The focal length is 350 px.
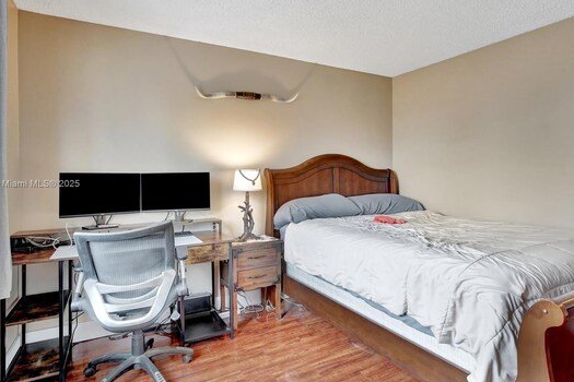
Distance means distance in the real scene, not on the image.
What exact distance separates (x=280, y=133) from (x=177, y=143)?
1.08 m

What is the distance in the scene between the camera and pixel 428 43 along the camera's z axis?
3.31m

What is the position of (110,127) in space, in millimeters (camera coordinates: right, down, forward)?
(-1447, -527, 2863)

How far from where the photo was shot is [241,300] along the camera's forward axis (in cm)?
340

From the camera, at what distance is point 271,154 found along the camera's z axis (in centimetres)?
364

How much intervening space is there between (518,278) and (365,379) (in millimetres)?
1101

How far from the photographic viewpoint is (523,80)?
3.13m

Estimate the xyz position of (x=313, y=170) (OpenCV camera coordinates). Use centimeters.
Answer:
(29, -22, 381)

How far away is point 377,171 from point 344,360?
250 centimetres

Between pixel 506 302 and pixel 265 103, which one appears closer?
pixel 506 302

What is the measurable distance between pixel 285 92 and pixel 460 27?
1.72 m

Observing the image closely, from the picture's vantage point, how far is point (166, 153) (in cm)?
308

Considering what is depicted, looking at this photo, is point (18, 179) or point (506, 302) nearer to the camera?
point (506, 302)

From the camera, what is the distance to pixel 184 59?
316 cm

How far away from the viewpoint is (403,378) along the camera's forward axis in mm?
2180

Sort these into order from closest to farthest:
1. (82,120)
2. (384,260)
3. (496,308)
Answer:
(496,308)
(384,260)
(82,120)

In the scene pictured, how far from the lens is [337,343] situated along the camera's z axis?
263 cm

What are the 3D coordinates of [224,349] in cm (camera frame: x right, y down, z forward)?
(-45, 116, 257)

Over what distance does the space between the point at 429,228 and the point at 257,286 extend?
152 cm

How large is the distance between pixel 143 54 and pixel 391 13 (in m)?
2.08

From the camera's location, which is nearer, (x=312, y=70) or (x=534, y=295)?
(x=534, y=295)

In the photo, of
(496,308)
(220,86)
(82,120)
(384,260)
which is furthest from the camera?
(220,86)

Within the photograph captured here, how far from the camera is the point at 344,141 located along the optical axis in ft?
13.5
